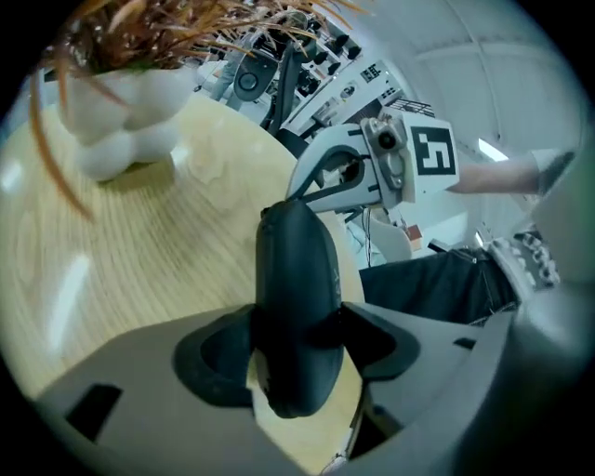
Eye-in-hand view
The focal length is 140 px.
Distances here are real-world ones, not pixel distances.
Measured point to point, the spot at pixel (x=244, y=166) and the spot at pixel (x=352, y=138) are 13 centimetres apart.
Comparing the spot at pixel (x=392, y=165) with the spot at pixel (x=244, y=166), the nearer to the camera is the spot at pixel (x=392, y=165).
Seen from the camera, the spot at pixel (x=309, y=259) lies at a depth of 10 centimetres.
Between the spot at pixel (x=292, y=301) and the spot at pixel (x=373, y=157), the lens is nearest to the spot at pixel (x=292, y=301).
